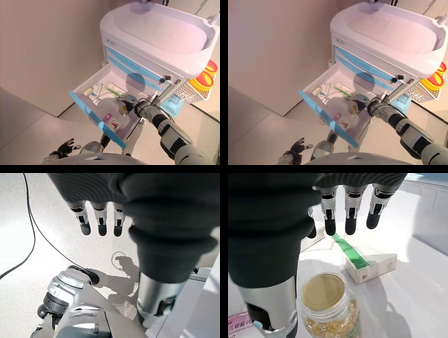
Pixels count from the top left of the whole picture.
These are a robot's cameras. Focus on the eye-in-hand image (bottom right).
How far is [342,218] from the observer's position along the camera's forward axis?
420 mm

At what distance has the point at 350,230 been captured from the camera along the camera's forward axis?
16.5cm

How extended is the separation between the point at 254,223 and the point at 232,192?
0.010 m

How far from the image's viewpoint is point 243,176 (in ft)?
0.137

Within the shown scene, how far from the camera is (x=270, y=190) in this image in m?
0.045

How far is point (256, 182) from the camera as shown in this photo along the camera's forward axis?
0.043 metres

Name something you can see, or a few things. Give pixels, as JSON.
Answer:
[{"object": "bottle", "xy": [329, 317]}, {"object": "white-and-green box", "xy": [368, 264]}]

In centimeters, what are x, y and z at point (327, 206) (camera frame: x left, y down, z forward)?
(1.0, -4.6, 13.5)

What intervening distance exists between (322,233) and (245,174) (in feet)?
1.003

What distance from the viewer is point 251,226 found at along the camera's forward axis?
49 mm

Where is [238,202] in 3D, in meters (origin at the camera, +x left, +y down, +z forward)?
(0.031, -0.016, 0.044)

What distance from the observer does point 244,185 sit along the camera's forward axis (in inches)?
1.70

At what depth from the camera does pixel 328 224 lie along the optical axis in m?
0.150
